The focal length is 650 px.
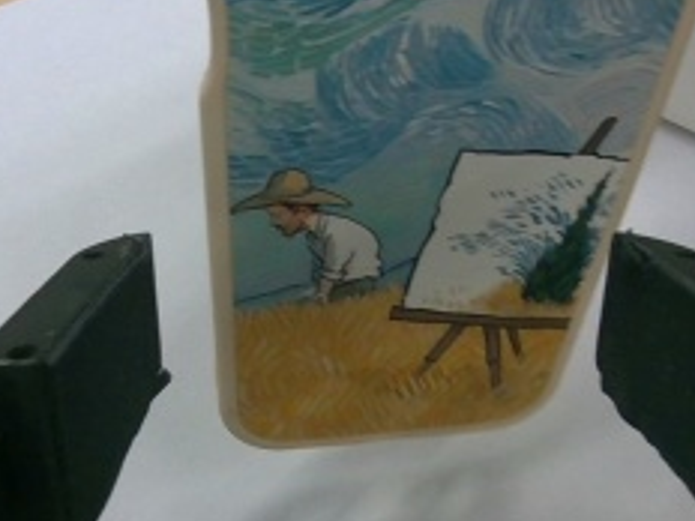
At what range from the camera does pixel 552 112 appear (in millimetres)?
112

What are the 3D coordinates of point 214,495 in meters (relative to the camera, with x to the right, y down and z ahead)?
(-0.036, 0.063, 0.177)

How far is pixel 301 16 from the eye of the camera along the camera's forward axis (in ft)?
0.309

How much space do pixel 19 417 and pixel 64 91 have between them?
0.267 meters

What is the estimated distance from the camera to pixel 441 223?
121 millimetres

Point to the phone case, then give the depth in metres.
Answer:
(426,151), 0.112 metres

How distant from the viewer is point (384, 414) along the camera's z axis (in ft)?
0.481

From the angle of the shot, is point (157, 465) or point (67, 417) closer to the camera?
point (67, 417)

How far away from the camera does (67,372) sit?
0.226 feet

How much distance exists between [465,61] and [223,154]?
0.042 metres

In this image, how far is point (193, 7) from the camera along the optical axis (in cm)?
34.5

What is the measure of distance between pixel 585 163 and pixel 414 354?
0.169ft

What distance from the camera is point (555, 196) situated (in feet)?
0.397

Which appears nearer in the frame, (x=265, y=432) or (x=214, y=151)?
(x=214, y=151)

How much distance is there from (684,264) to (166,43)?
29.3cm

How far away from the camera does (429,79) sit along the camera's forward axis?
104 mm

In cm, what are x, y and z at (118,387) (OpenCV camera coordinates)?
(-3.0, 1.6, 8.4)

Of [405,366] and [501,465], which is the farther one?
[501,465]
